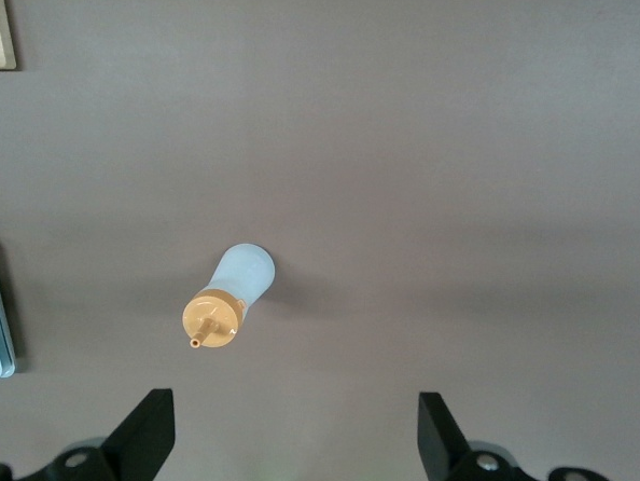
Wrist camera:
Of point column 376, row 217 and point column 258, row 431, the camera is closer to point column 376, row 217.
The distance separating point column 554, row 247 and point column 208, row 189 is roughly 0.432m.
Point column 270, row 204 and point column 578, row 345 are 0.441m apart.
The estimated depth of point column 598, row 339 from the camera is 0.533m.
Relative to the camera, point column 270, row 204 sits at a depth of 0.517m.
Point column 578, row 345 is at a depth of 0.537m.
